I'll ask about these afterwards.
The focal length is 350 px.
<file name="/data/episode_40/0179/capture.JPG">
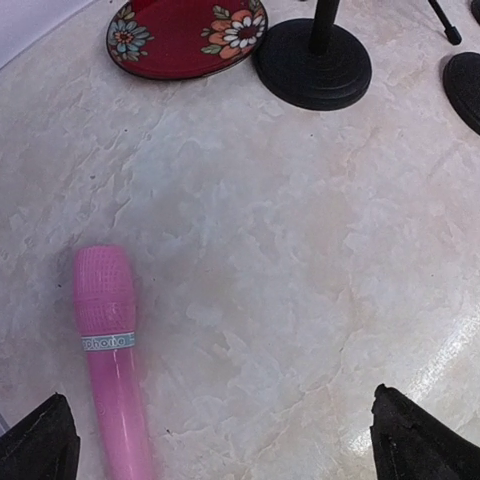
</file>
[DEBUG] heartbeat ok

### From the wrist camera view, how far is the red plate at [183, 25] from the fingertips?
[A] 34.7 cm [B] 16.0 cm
A

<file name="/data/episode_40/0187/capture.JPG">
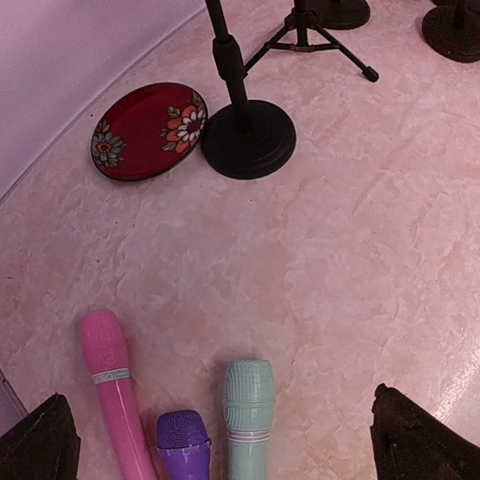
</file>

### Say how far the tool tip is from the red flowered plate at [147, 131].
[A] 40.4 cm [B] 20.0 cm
A

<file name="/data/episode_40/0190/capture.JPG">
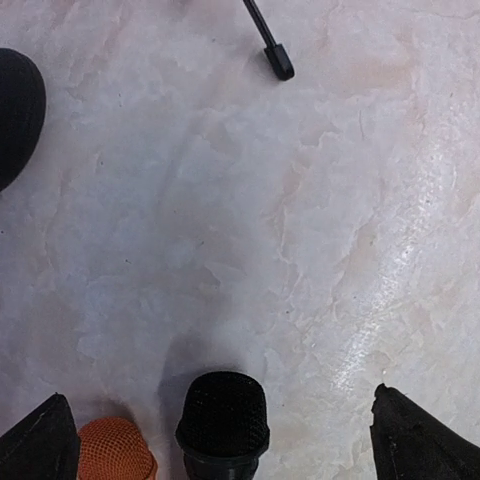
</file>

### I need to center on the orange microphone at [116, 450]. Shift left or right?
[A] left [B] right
A

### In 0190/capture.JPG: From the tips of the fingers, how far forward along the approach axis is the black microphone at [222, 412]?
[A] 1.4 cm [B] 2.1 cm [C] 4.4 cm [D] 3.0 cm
C

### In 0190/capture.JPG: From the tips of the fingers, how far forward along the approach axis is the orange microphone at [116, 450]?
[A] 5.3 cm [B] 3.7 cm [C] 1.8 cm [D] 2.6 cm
B

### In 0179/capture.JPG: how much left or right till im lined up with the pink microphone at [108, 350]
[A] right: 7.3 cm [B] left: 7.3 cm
B

